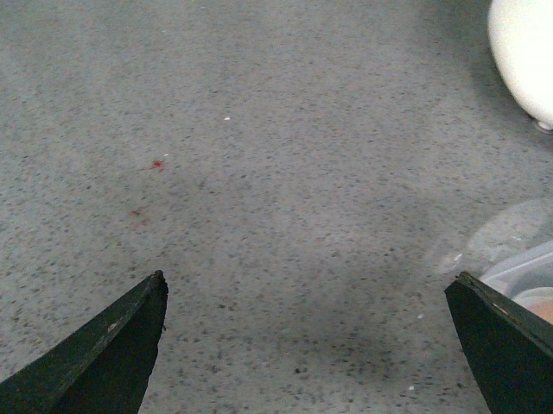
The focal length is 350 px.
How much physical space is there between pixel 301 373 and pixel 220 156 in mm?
160

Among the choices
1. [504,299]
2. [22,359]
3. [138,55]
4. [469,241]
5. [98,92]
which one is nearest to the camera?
[504,299]

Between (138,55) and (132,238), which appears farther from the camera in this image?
(138,55)

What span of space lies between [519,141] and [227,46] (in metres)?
0.276

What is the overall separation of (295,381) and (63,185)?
8.19 inches

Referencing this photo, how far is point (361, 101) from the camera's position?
0.293 metres

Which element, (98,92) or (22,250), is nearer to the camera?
(22,250)

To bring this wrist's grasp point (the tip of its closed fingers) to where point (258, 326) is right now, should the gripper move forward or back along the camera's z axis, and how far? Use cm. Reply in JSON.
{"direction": "forward", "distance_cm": 8.5}

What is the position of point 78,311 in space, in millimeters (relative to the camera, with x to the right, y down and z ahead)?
(-112, 56, 194)

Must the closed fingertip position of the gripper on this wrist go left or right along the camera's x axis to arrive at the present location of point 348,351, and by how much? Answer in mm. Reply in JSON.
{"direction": "right", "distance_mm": 29}

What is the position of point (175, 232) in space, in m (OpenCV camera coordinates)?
(-0.065, 0.013, 0.222)

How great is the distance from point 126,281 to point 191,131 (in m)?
0.130

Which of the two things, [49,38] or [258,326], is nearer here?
[258,326]

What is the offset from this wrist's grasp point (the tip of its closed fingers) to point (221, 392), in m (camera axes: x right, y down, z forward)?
(-0.036, 0.068, 0.067)

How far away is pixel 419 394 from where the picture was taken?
16.6 centimetres

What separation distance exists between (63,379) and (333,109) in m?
0.268

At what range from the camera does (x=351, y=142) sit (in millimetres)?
265

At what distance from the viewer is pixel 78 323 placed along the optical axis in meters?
0.189

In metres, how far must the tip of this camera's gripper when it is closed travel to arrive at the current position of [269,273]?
0.105

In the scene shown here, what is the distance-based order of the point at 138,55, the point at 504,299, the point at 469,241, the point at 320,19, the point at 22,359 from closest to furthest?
the point at 504,299 < the point at 22,359 < the point at 469,241 < the point at 138,55 < the point at 320,19

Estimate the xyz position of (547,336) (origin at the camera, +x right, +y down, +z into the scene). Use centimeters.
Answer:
(5.6, 2.6, 7.1)

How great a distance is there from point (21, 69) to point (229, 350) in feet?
1.129

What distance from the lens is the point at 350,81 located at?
1.015ft

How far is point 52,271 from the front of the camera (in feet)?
0.683

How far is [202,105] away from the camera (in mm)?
295

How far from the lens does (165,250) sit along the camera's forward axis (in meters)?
0.215

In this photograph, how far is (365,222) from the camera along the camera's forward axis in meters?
0.223
